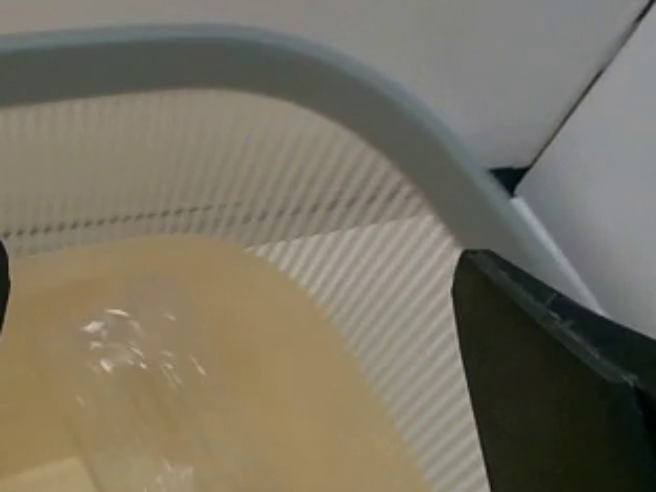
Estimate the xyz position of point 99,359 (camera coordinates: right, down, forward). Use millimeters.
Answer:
(-99, 49, 355)

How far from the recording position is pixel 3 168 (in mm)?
268

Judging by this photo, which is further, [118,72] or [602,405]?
[118,72]

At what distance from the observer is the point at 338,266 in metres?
0.33

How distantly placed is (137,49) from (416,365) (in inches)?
5.87

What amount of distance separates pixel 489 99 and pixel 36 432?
441 millimetres

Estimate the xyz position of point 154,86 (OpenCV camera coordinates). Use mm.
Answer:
(-59, -54, 272)

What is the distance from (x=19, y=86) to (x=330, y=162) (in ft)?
0.38

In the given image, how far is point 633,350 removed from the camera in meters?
0.10

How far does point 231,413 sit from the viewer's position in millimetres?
356

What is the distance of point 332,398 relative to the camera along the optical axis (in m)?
0.34

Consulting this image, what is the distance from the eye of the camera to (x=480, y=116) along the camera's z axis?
0.68 metres

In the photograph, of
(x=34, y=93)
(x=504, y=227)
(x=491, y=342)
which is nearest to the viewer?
(x=491, y=342)

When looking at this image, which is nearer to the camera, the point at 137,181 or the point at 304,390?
the point at 137,181

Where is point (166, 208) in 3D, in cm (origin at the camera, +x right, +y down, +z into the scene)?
(-6.5, -1.5, 32.6)

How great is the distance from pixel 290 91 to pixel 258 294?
0.10m

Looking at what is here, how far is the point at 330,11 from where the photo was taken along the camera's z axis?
51.0cm

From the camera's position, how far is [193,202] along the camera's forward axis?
1.072 feet

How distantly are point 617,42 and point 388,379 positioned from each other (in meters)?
0.46

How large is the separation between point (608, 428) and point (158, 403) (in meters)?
0.29

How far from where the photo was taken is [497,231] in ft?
0.89

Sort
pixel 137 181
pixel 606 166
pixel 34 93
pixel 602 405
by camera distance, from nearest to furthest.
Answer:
1. pixel 602 405
2. pixel 34 93
3. pixel 137 181
4. pixel 606 166
